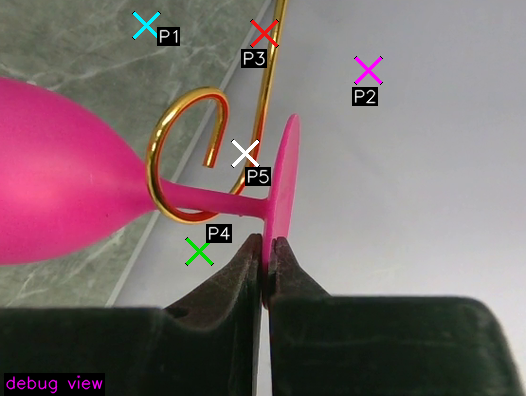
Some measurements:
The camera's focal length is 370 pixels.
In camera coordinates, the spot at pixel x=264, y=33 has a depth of 57.5 centimeters.
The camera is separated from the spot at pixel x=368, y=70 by 47.5 centimeters.
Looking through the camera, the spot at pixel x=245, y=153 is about 51.6 centimeters away.
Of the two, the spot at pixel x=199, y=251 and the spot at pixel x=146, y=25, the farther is the spot at pixel x=199, y=251.
